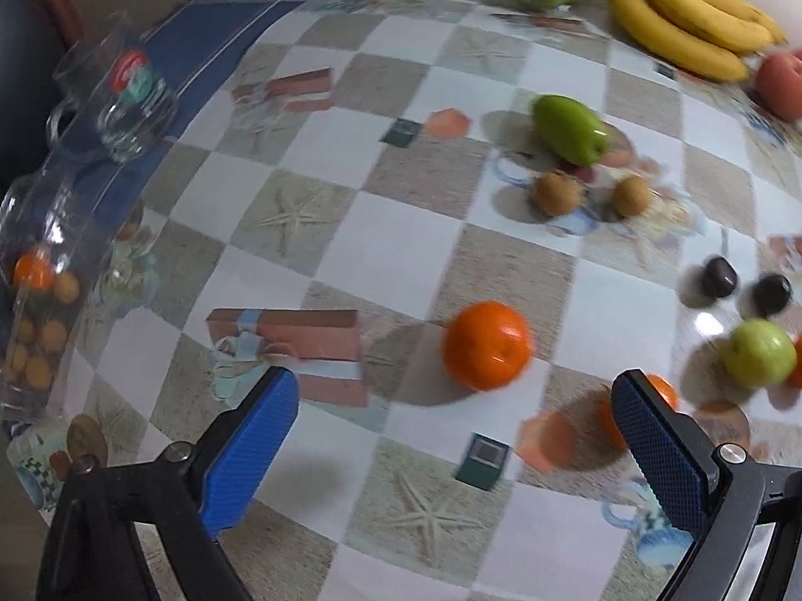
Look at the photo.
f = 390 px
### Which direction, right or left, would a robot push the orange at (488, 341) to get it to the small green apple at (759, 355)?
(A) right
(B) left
A

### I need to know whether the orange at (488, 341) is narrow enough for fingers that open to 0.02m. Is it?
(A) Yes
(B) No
B

